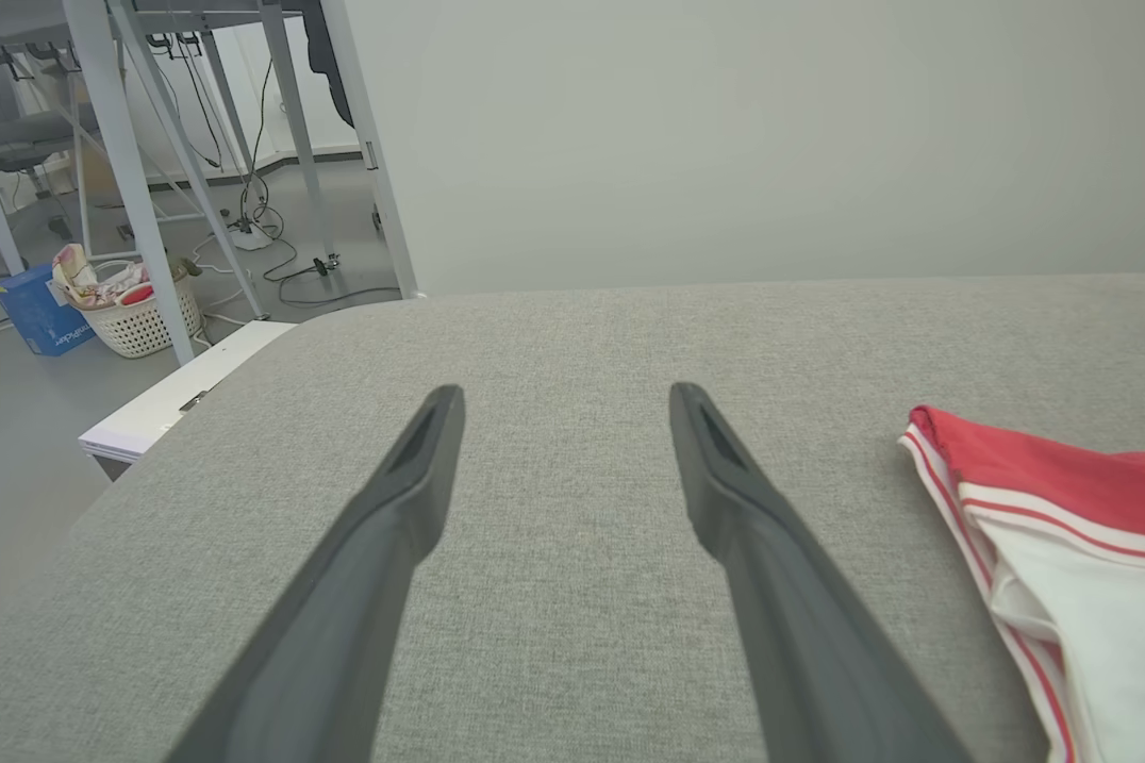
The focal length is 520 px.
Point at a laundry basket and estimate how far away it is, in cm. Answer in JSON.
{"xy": [127, 326], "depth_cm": 122.0}
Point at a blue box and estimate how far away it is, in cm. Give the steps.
Position in the image: (51, 326)
Opposite edges: (19, 273), (67, 350)
Span in the image = √((67 − 19)² + (350 − 273)²) = 91 px
Real span ≈ 21.7 cm
Depth = focal length × real span ÷ span in the image = 520 × 21.7 ÷ 91 = 124.0 cm
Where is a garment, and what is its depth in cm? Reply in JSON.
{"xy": [1087, 528], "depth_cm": 19.1}
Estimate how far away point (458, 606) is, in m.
0.21
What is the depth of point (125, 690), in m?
0.20
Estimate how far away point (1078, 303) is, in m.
0.36
